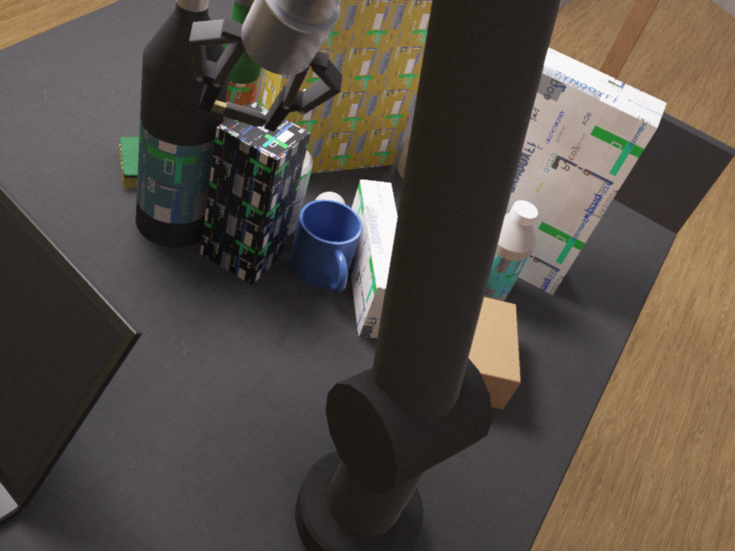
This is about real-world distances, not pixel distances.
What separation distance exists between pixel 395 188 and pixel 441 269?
628 mm

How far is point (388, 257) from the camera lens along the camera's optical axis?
886 millimetres

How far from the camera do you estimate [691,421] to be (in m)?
1.89

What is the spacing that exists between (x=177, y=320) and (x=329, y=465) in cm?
24.6

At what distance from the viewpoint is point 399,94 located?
41.23 inches

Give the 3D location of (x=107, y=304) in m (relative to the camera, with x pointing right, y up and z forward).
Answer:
(-0.213, -0.024, 0.643)

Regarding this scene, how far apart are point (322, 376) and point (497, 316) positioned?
8.54 inches

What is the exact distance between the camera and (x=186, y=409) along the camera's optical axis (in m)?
0.79

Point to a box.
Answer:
[372,253]

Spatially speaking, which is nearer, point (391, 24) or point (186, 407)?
point (186, 407)

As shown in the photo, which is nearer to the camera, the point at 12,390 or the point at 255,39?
the point at 255,39

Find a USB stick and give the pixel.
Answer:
[240, 113]

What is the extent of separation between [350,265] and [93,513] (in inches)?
16.75

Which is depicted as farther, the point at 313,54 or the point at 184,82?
the point at 184,82

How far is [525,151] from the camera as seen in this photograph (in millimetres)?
933

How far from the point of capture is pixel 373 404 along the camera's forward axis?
0.57 meters

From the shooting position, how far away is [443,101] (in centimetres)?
44.0

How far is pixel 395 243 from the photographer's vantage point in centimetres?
51.9

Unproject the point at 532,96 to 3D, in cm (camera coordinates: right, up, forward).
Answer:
(9.4, 10.2, 44.7)
